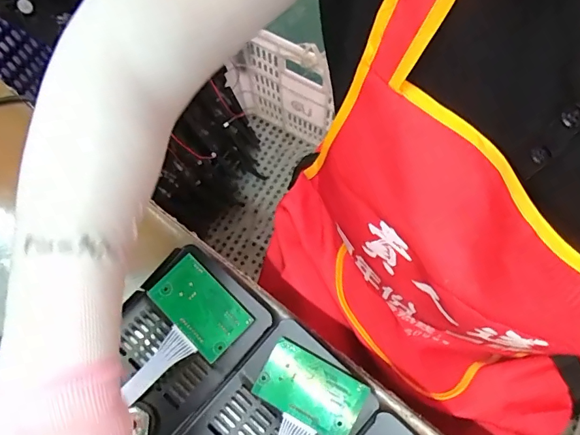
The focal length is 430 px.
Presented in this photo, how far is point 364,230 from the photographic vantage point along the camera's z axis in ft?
1.12

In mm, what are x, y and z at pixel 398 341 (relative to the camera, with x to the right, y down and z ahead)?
(126, 144, 499)

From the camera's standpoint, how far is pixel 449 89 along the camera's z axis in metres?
0.22

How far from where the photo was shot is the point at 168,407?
324 millimetres

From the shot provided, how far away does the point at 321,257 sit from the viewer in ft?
1.52

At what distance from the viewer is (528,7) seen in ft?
0.57

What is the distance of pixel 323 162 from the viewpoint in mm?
349

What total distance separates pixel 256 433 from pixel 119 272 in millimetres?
165

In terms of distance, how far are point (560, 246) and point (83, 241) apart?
22.9 cm

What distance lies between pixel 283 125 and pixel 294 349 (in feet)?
3.39

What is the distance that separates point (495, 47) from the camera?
191mm

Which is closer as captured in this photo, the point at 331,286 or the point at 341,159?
the point at 341,159

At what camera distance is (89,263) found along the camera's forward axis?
228 mm

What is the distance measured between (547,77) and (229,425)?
298 mm

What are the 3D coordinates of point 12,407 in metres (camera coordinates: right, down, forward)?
(-0.129, 0.089, 0.207)

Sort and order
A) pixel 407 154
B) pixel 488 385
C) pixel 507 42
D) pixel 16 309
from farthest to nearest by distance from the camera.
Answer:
1. pixel 488 385
2. pixel 407 154
3. pixel 16 309
4. pixel 507 42

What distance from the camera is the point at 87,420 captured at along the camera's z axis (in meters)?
0.21

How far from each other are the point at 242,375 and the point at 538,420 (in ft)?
1.07

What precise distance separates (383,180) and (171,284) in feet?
0.59

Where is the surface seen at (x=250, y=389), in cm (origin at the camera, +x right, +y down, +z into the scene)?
(-2.9, 12.8, 32.3)

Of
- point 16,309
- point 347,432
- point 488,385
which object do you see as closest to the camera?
point 16,309

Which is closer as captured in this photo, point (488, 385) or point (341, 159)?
point (341, 159)

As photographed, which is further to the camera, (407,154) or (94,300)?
(407,154)
